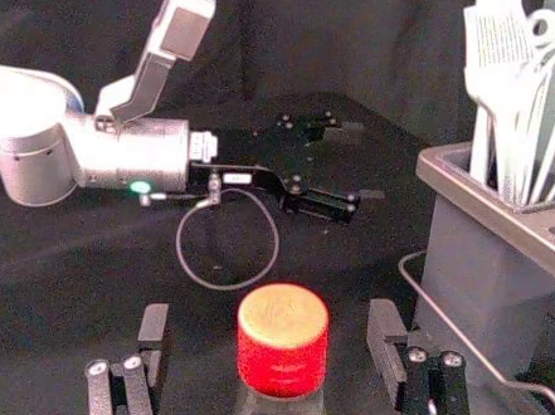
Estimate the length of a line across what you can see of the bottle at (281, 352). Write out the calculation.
Actual span ≈ 2.8 cm
Edges: (238, 352), (326, 354)
Span in the image = √((326 − 238)² + (354 − 352)²) = 88 px
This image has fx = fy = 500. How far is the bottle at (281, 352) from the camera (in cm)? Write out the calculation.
Distance from the camera = focal length × actual span ÷ span in the image = 500 × 2.8 ÷ 88 = 15.9 cm
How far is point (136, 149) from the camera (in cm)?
36.0
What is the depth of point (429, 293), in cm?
30.1
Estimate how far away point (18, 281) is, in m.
0.427
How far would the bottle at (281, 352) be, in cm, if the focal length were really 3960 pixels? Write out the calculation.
Distance from the camera = focal length × actual span ÷ span in the image = 3960 × 2.8 ÷ 88 = 126.0 cm
